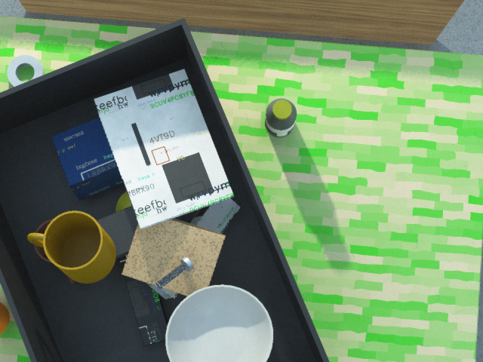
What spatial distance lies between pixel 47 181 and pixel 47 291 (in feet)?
0.603

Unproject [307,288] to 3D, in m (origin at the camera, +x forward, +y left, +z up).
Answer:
(1.858, -0.110, -0.178)

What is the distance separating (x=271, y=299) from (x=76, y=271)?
0.372 metres

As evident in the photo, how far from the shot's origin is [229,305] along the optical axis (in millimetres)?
1727

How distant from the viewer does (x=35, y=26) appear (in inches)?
75.17

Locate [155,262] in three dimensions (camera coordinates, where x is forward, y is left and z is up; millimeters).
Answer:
(1723, 132, -125)

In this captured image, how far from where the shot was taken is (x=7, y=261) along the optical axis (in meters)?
1.716

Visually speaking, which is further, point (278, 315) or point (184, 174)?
point (278, 315)

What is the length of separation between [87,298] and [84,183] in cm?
19.8

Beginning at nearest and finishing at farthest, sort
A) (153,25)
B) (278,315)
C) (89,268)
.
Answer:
(89,268) < (278,315) < (153,25)

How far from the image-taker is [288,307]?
6.074ft

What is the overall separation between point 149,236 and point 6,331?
0.323 metres

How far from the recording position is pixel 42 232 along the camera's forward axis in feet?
5.978

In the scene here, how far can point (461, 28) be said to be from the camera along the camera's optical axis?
2677 millimetres

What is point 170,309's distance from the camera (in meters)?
1.851

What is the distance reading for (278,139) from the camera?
1887mm

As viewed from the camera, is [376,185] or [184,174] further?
[376,185]
